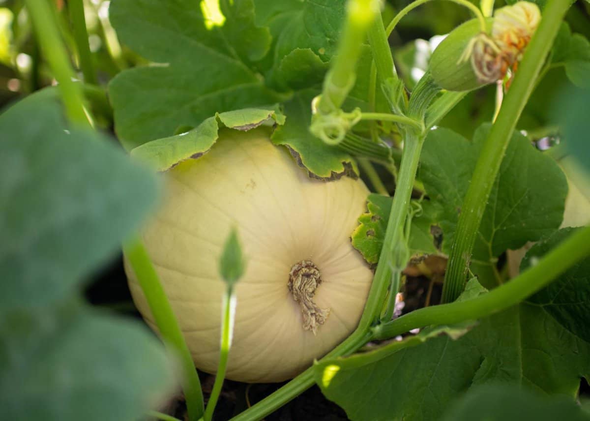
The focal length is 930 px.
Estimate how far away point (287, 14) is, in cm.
87.9
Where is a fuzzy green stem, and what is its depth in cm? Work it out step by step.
Location: (394, 229)
Endpoints: (368, 327), (415, 134)
Size in pixels = sqrt((415 - 368)^2 + (327 - 134)^2) = 199 px
Actual size ≈ 16.1 cm
Distance from the camera = focal length * actual size / size in pixels = 930 * 16.1 / 199 = 75.2 cm
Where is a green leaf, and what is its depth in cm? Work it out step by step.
Location: (448, 188)
Endpoints: (359, 222), (566, 181)
Size in pixels = sqrt((566 - 359)^2 + (222 - 181)^2) = 211 px
Actual size ≈ 18.7 cm
Distance from the camera = focal length * actual size / size in pixels = 930 * 18.7 / 211 = 82.4 cm
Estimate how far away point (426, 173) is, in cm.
82.7
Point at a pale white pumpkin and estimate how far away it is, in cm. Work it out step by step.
Location: (272, 252)
Endpoints: (216, 144), (303, 369)
Size in pixels = sqrt((303 - 216)^2 + (369 - 144)^2) = 241 px
Actual size ≈ 20.2 cm
Distance from the camera = focal length * actual size / size in pixels = 930 * 20.2 / 241 = 78.0 cm
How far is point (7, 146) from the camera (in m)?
0.515
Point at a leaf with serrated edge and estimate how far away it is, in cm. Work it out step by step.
Location: (200, 137)
Endpoints: (140, 160), (277, 111)
Size in pixels = sqrt((277 - 140)^2 + (160 - 111)^2) = 145 px
Actual size ≈ 11.7 cm
Distance from the camera = focal length * actual size / size in pixels = 930 * 11.7 / 145 = 75.0 cm
